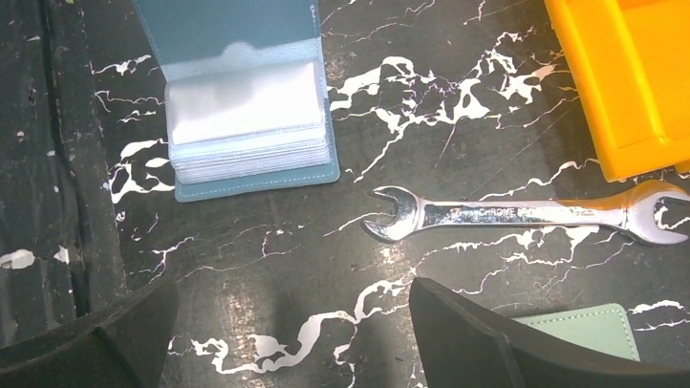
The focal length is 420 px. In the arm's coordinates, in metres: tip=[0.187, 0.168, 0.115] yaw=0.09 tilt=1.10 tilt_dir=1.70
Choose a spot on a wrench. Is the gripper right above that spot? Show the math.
Wrench: at (622, 210)
Going straight down, the gripper lands at: (297, 300)
Gap right in the picture ≈ 0.188 m
Gap up in the picture ≈ 0.047 m
Picture right, in the arm's axes = (cos(yaw), sin(yaw)) = (cos(0.09), sin(0.09)) = (0.996, 0.090)
Picture up, in the arm's axes = (-sin(yaw), cos(yaw)) = (-0.090, 0.996)
Move = gap right · picture right + gap up · picture up = 0.188 · (0.996, 0.090) + 0.047 · (-0.090, 0.996) = (0.183, 0.064) m
New position = tip + move = (0.187, 0.168) + (0.183, 0.064) = (0.370, 0.232) m
Length of the move = √(0.183² + 0.064²) = 0.194 m
Lined up (within 0.02 m)? 0.194 ≥ 0.02, so no
